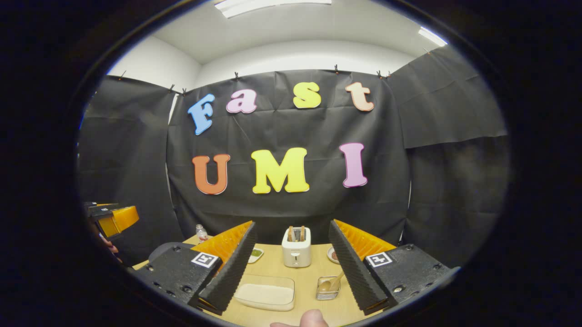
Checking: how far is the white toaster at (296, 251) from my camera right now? 20.7 in.
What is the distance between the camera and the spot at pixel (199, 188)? 36.3 in.
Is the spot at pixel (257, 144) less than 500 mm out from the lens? No.
